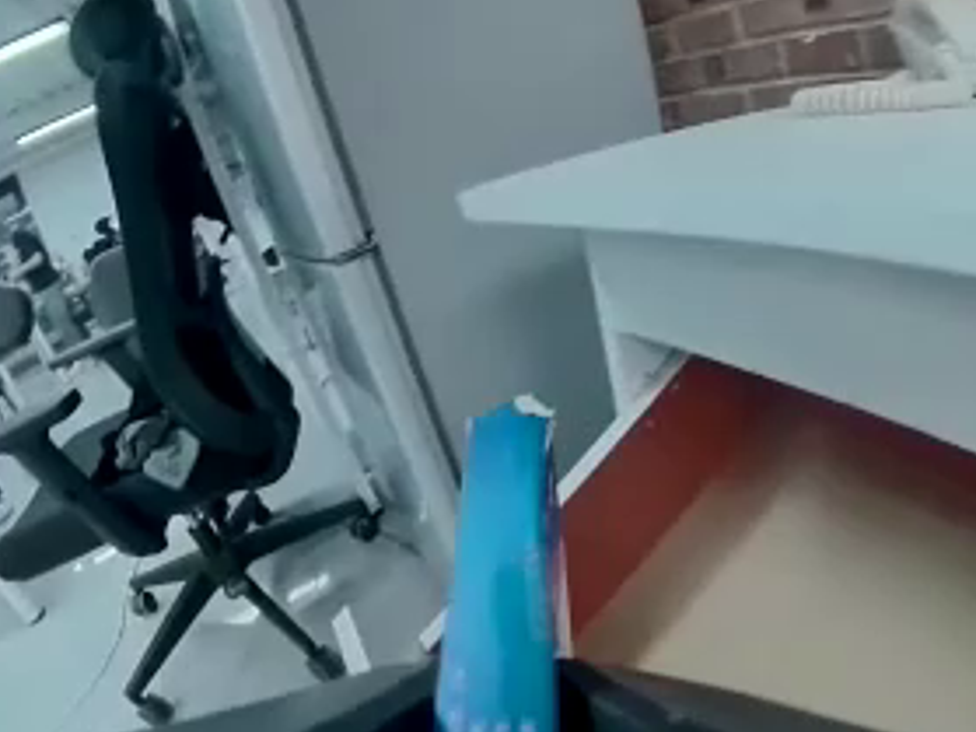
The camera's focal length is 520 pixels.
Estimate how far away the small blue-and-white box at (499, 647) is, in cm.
10.2
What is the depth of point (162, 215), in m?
0.656
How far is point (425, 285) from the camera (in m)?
0.613
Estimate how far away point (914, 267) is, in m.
0.130
